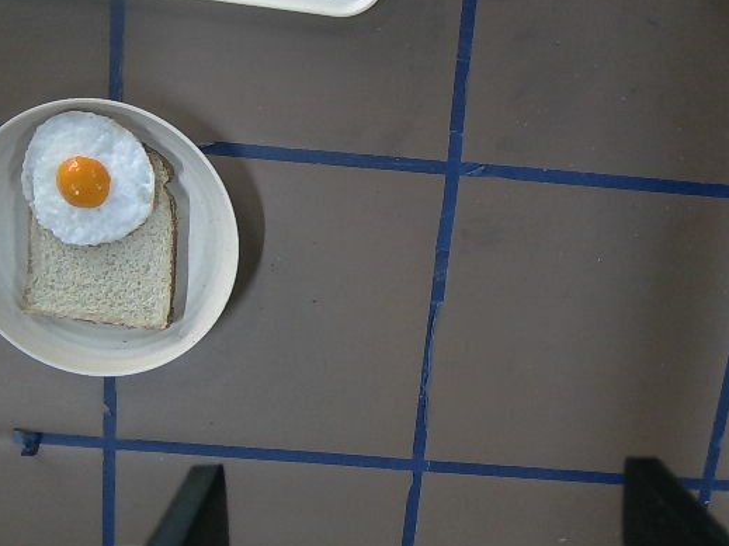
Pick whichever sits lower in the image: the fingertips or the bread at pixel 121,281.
The fingertips.
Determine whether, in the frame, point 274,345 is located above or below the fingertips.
Above.
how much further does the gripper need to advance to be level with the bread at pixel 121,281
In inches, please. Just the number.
12
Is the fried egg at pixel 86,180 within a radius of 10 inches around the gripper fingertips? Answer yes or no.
No.
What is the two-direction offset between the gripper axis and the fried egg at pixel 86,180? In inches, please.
8 to the left, then 3 up
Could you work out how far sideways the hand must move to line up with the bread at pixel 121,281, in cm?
19 to the left
